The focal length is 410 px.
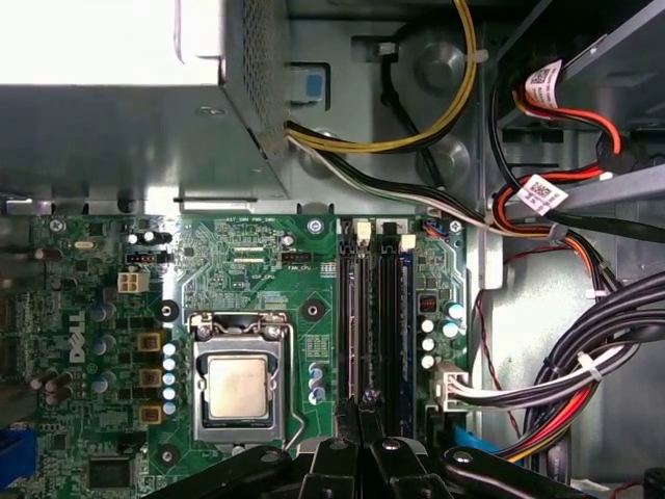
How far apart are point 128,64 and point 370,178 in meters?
0.150

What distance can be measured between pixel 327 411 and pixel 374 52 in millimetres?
194

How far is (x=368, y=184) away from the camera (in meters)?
0.210

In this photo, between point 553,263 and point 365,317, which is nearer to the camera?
point 365,317

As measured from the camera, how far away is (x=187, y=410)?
0.211 meters

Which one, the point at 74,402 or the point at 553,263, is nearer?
the point at 74,402

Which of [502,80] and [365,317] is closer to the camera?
[502,80]

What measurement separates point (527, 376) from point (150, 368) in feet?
0.671

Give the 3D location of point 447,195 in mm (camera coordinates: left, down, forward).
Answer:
(-58, -30, 209)

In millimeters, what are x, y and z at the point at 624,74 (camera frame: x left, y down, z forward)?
(-109, -67, 152)

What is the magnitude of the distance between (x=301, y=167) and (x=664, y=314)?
172 mm

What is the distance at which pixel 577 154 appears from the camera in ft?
0.729

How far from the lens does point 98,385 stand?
7.97 inches

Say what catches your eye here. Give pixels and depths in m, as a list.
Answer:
- bluish strip (404, 359): 0.204 m
- processor socket (241, 386): 0.207 m

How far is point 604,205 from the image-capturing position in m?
0.130

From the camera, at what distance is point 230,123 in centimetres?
9.3

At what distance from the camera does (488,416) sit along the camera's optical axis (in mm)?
223

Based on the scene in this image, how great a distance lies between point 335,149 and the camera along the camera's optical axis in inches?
7.66
